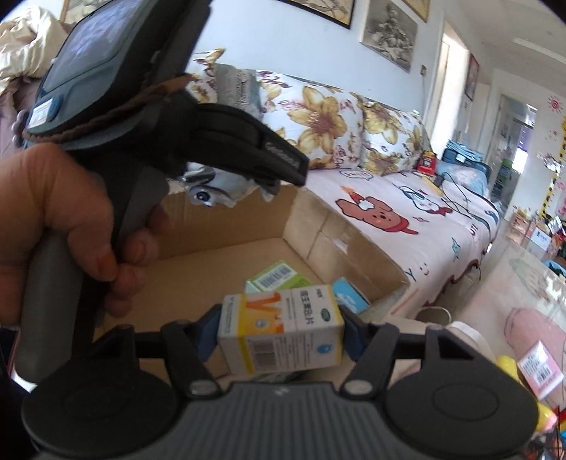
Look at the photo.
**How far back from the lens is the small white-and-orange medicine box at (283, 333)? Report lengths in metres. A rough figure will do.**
Somewhere near 0.11 m.

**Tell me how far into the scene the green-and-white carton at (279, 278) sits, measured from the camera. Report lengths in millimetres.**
Roughly 220 mm.

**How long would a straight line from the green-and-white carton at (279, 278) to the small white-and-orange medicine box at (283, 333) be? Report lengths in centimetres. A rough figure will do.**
About 11 cm, straight-line.

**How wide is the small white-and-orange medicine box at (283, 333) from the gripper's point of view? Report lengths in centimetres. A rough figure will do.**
Maybe 5 cm.

